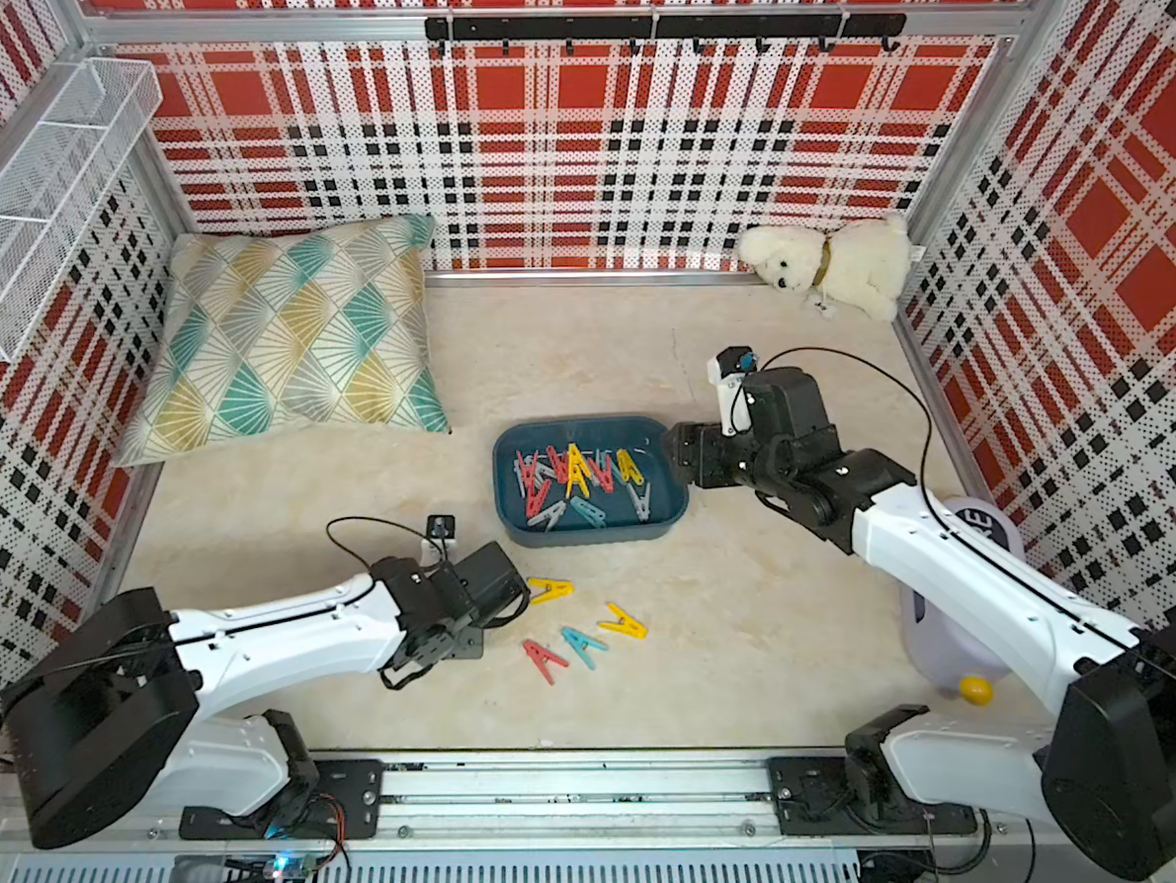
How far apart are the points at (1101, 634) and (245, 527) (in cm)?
89.6
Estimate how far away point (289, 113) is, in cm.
104.1
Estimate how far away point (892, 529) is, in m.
0.550
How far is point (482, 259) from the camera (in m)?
1.284
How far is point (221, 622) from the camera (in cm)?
48.5
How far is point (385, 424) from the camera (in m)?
0.948
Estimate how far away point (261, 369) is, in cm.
92.4
